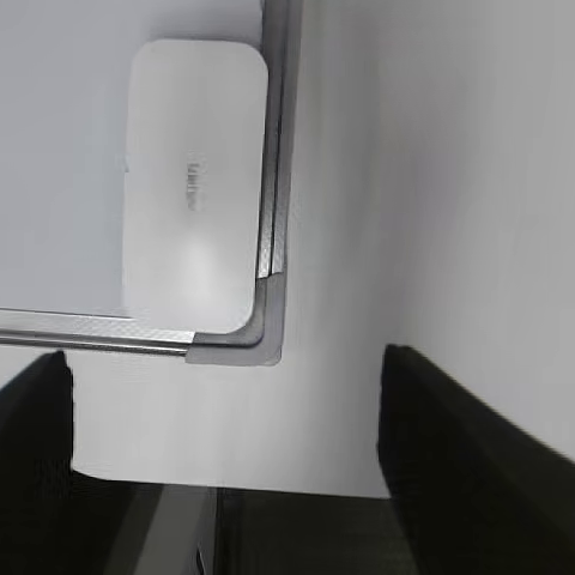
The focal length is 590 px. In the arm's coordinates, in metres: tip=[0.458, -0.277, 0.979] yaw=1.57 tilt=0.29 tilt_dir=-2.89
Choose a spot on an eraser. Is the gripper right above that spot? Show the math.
Eraser: pixel (194, 186)
Where the gripper would land: (242, 267)
Error right in the image ≈ -0.024 m
Error up in the image ≈ 0.039 m
Image right, in the arm's axes = (cos(yaw), sin(yaw)) = (cos(1.57), sin(1.57)) = (0.001, 1.000)
Image up, in the arm's axes = (-sin(yaw), cos(yaw)) = (-1.000, 0.001)
Move = error right × image right + error up × image up = -0.024 × (0.001, 1.000) + 0.039 × (-1.000, 0.001) = (-0.039, -0.024) m
New position = tip + move = (0.458, -0.277) + (-0.039, -0.024) = (0.419, -0.301) m
Distance to move = √((-0.039)² + (-0.024)²) = 0.046 m
Lined up (within 0.02 m)? 0.046 ≥ 0.02, so no
